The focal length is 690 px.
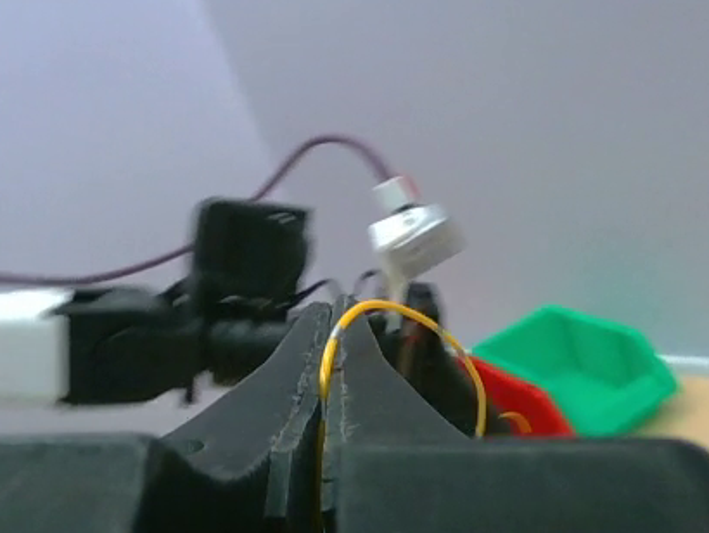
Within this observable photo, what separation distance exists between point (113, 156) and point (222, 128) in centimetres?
16.3

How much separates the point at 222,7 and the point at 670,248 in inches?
28.45

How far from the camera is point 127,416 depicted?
2.762ft

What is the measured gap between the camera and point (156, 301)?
399 mm

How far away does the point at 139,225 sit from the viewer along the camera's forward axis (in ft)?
2.808

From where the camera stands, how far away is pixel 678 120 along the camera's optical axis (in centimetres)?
64.3

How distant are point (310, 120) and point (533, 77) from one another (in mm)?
384

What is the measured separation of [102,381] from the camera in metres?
0.387

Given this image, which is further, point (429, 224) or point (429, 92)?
point (429, 92)

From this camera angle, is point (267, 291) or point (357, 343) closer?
point (357, 343)

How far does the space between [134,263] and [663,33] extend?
25.24 inches

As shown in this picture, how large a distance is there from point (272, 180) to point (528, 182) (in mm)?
351

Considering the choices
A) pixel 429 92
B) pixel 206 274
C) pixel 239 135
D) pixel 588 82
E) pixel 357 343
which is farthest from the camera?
pixel 239 135

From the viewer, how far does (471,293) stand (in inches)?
37.10

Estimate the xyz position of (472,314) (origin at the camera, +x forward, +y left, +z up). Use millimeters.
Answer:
(958, -165, -65)

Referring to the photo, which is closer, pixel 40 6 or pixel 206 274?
pixel 206 274

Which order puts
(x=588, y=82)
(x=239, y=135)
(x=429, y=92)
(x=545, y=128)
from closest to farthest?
(x=588, y=82)
(x=545, y=128)
(x=429, y=92)
(x=239, y=135)

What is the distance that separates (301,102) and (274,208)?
626 mm

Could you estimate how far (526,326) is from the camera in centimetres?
75.4

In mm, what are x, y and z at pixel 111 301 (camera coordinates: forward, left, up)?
(390, 138, -20)

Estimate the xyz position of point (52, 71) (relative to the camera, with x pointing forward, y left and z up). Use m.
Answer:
(0.789, 0.354, 0.229)

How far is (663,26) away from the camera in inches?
24.13

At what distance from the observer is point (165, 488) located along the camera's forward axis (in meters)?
0.036
